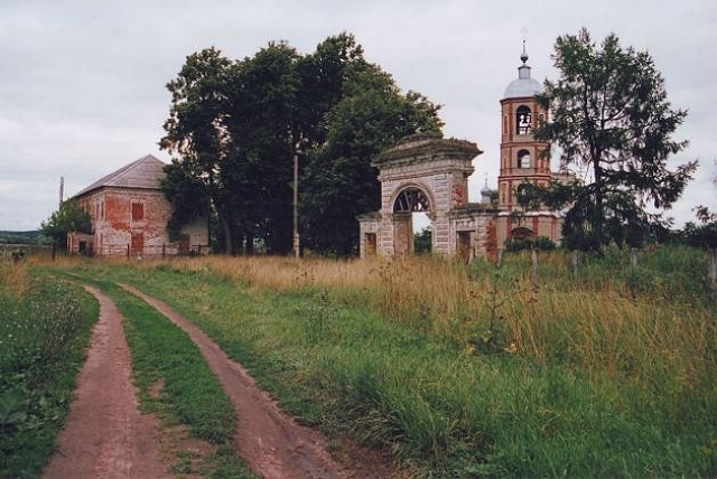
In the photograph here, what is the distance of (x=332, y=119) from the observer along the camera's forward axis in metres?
32.2

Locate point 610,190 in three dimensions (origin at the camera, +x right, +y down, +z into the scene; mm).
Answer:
(7525, -1458, 17031)

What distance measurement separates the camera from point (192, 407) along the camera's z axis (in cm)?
598

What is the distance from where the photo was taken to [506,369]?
6.24 meters

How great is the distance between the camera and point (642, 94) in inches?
651

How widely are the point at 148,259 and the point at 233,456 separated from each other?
1260 inches

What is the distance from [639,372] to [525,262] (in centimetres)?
1102

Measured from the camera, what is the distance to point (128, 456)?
4832 mm

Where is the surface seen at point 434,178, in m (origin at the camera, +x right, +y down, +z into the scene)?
(2.92, -2.35, 21.95)

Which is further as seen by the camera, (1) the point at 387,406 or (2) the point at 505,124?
(2) the point at 505,124

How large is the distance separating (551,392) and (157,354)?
581cm

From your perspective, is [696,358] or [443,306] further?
[443,306]

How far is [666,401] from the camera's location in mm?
4703

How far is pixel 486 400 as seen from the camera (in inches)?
199

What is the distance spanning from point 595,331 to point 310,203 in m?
23.3

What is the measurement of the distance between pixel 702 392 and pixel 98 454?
16.7 feet

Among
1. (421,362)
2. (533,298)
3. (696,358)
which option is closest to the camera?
(696,358)

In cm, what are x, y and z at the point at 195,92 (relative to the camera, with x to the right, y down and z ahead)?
(-997, -901, 3481)

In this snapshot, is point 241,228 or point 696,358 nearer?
point 696,358

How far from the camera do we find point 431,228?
73.2ft

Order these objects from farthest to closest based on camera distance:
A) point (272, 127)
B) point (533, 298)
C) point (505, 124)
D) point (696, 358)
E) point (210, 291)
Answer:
1. point (505, 124)
2. point (272, 127)
3. point (210, 291)
4. point (533, 298)
5. point (696, 358)

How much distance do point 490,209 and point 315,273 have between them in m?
7.64

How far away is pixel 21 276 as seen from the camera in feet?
48.1
